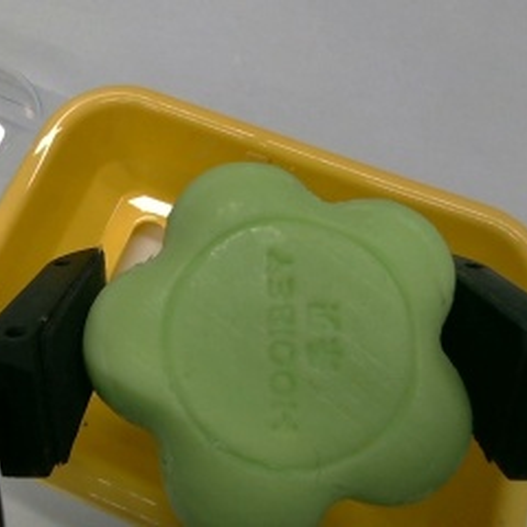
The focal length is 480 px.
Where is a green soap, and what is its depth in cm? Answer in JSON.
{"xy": [262, 352], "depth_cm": 6.5}
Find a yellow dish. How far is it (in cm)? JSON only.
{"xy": [130, 141], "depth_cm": 13.1}
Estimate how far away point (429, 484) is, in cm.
6.6
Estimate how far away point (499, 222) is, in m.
0.112
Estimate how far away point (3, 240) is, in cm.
11.1
